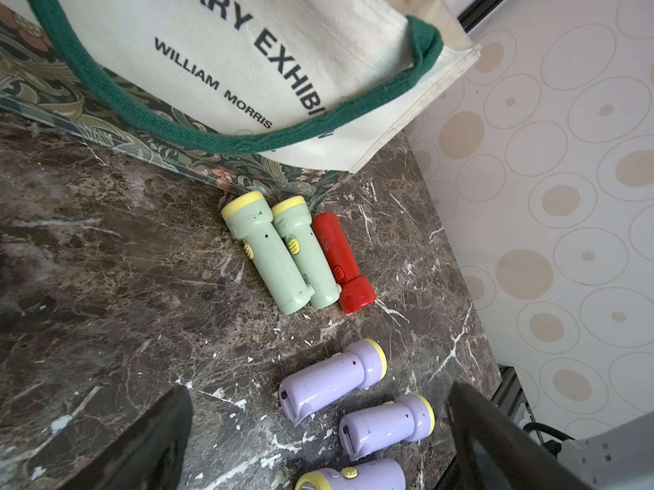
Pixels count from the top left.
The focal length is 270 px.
point (230, 110) z distance from camera ... 19.5 centimetres
farther from camera (point (50, 18) vs point (95, 125)) ... point (95, 125)
point (382, 130) depth ... 26.2 centimetres
real distance point (186, 271) to point (50, 18) ... 17.3 centimetres
